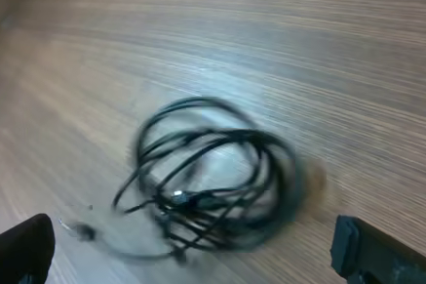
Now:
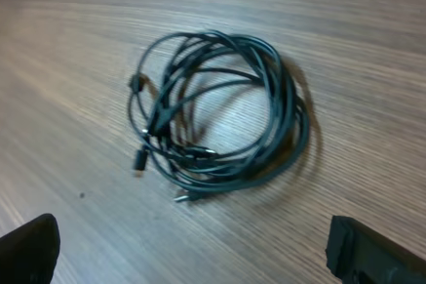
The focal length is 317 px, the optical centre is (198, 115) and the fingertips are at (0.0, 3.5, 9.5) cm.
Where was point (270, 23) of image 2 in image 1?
[261, 69]
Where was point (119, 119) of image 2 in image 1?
[128, 142]
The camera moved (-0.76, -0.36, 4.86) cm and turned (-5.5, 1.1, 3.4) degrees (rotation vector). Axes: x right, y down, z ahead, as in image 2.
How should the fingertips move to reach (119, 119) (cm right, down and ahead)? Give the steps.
Same point in image 1: (128, 142)
Lens distortion: small
Without the rotation = (128, 142) rotated by (5.5, -1.1, -3.4) degrees = (123, 116)
Disparity in x = 123 - 119 = 4 px, too small to triangulate
Depth ≈ 32.6 cm
Right of the camera = (x - centre x) * depth / focal length = (119 - 198) * 32.6 / 317 = -8.1 cm
Down from the camera = (y - centre y) * depth / focal length = (119 - 115) * 32.6 / 317 = 0.4 cm
From the fingertips = (right, down, depth) - fingertips = (-8.1, 0.4, 32.6) - (0.0, 3.5, 9.5) = (-8.1, -3.1, 23.1) cm
Between the fingers? no
